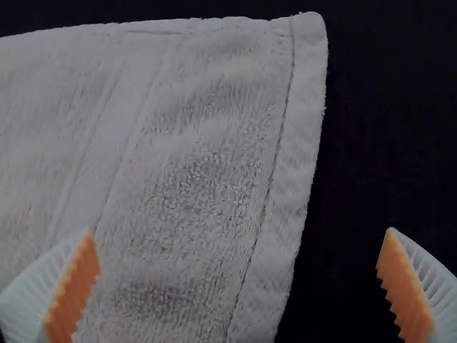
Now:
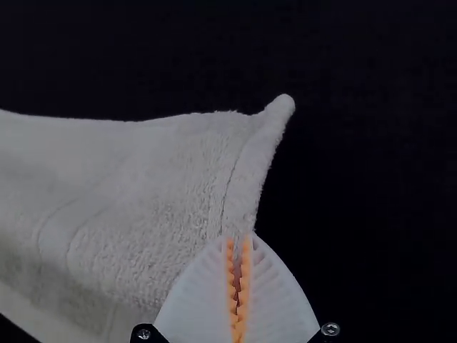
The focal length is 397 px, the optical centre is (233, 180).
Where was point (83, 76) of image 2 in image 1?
out of view
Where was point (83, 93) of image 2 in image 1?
out of view
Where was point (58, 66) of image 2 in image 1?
out of view
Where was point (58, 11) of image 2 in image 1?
out of view
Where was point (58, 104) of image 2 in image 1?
out of view
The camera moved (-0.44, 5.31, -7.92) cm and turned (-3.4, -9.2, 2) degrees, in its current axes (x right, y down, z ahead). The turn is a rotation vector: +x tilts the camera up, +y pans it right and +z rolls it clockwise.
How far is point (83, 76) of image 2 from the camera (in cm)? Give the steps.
In image 1: out of view, so can't triangulate
Depth by eye ≈ 28.5 cm
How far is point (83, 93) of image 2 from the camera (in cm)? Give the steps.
In image 1: out of view, so can't triangulate
Depth by eye ≈ 27.7 cm
